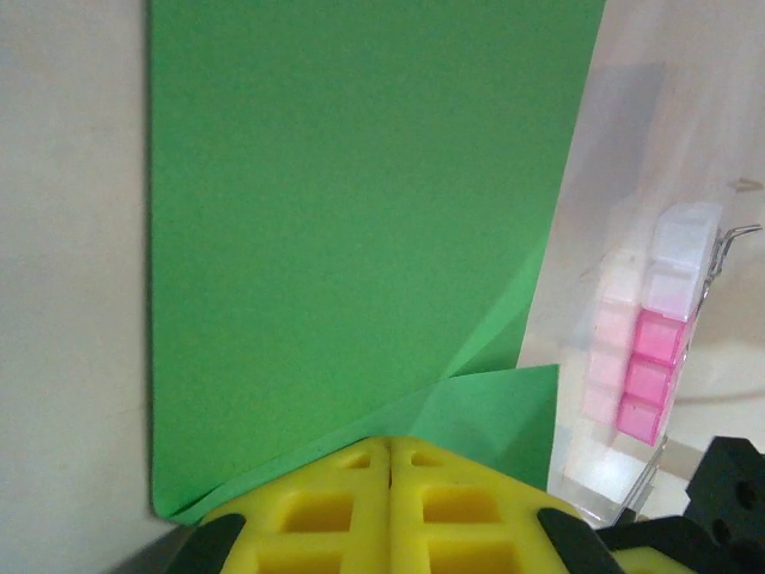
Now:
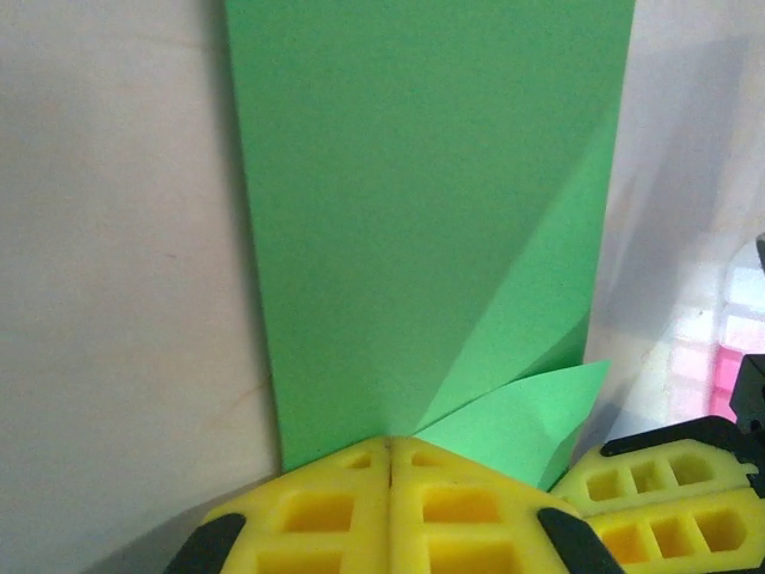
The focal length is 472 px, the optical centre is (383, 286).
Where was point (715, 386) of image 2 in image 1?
[634, 351]
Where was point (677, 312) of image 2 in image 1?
[616, 242]
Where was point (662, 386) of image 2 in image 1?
[595, 324]
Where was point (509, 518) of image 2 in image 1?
on the gripper
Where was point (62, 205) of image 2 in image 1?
out of view
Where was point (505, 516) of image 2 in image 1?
on the gripper
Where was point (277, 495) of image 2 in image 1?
on the gripper
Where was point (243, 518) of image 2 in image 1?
on the gripper
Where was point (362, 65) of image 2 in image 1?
out of view
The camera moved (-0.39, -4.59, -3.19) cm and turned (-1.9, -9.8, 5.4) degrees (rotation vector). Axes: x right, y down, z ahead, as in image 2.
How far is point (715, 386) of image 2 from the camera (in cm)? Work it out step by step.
Same point in image 1: (634, 351)
Lens distortion: small
Without the rotation = (634, 351) rotated by (1.9, 9.8, -5.4) degrees = (753, 311)
Disparity in y = 311 - 386 = -75 px
Pixels from centre = 311 - 286 = 25 px
Depth = (focal length · move down - pixels from centre · move ahead) / disparity = (472 · (-4.59) - 25 · (-3.19)) / (-75) = (-2166.48 - (-79.75)) / (-75) = -2086.73 / (-75) = 27.8 cm
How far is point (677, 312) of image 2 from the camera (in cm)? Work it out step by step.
Same point in image 1: (616, 242)
Lens distortion: small
Without the rotation = (616, 242) rotated by (1.9, 9.8, -5.4) degrees = (721, 192)
Disparity in y = 192 - 312 = -120 px
Pixels from centre = 192 - 286 = -94 px
Depth = (focal length · move down - pixels from centre · move ahead) / disparity = (472 · (-4.59) - (-94) · (-3.19)) / (-120) = (-2166.48 - 299.86) / (-120) = -2466.34 / (-120) = 20.6 cm
